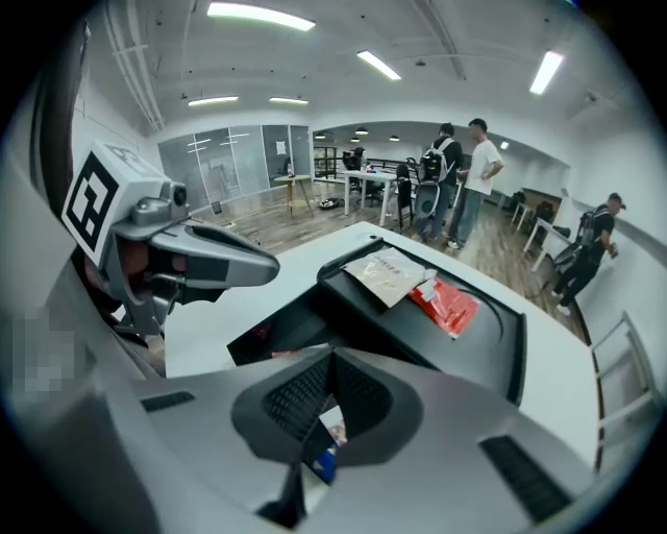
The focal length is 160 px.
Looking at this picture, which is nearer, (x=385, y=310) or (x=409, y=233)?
(x=385, y=310)

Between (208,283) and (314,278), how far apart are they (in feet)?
0.69

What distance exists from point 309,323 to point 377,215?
111.21 inches

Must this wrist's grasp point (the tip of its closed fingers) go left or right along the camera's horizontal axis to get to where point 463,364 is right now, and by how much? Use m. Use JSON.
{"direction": "right", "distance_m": 0.118}

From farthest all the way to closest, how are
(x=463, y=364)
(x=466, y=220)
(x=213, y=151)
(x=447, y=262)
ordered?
(x=213, y=151), (x=466, y=220), (x=447, y=262), (x=463, y=364)

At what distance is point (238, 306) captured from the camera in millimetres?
245

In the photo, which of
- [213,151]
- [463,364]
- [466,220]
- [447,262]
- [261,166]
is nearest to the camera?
[463,364]

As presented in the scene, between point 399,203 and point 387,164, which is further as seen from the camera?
point 387,164

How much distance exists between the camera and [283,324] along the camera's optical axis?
18.2 centimetres

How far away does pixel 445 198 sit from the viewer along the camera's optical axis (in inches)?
64.72

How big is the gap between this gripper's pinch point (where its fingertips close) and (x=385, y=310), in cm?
7.6

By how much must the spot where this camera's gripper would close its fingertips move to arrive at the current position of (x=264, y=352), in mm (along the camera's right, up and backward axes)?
(-82, -50, -69)

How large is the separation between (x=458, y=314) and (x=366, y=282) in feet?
0.34

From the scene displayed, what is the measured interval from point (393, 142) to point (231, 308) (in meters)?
5.41

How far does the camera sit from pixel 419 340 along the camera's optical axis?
12.5 centimetres

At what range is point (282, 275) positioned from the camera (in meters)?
0.31

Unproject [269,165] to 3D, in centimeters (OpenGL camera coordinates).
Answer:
(-215.3, 346.5, -440.6)

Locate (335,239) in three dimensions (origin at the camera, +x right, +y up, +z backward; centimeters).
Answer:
(0.1, 8.6, -42.9)

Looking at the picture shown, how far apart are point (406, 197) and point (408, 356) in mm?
2541

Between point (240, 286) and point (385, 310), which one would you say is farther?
point (385, 310)

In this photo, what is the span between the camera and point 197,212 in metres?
3.51

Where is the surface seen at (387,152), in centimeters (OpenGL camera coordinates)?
(156.1, 351.4, -393.4)

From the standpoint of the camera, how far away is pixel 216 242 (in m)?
0.11

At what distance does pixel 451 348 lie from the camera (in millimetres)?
114

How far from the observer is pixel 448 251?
1.82 metres

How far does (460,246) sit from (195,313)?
2663mm

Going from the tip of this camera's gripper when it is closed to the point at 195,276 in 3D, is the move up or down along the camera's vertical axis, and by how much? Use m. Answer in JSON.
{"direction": "up", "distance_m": 0.048}
